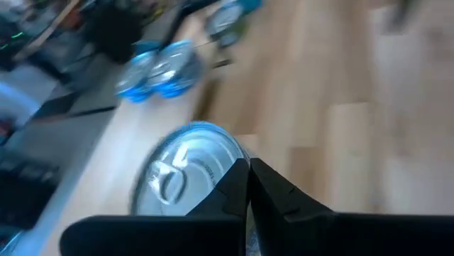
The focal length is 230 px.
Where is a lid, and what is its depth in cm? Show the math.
Position in the image: (174, 57)
Edge pixels: (148, 83), (191, 40)
Span in the image = sqrt((191 - 148)^2 + (83 - 40)^2) = 61 px
Physical span: about 9.1 cm
Depth = focal length * physical span / span in the image = 230 * 9.1 / 61 = 34.3 cm
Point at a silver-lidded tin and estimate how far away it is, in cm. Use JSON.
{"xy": [194, 156], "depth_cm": 13.6}
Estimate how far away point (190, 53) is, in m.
0.32
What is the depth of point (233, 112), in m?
0.33
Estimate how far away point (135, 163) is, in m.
0.31
